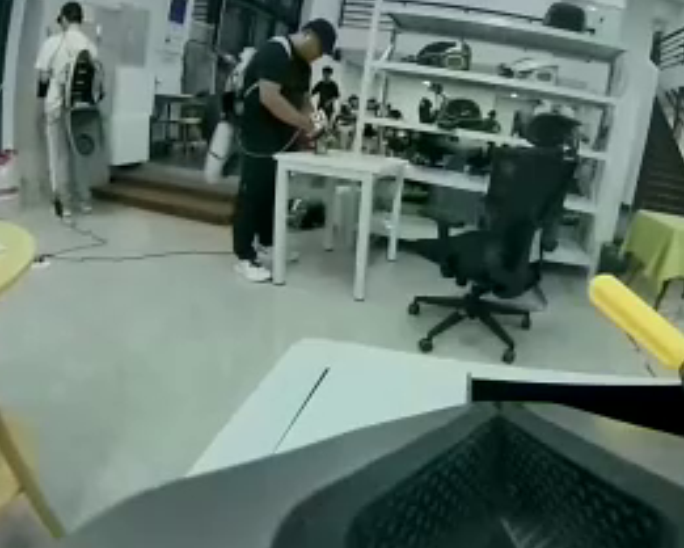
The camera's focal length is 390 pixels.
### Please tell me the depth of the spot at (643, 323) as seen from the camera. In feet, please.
about 0.5 feet

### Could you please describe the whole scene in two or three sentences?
This is an indoor workspace with a pale floor, where a person in dark clothes and a cap stands at a small white table, looking down at something in their hands. Another person in light clothing with a backpack-like item stands further back on the left. There are also white shelves holding various items, a dark swivel chair, and a white surface in the foreground.

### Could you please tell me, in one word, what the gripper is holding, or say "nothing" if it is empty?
Nothing

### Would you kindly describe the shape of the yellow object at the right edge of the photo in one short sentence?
It is long and narrow with a rounded end.

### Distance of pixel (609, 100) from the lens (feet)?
about 7.2 feet

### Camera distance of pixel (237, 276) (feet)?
about 8.4 feet

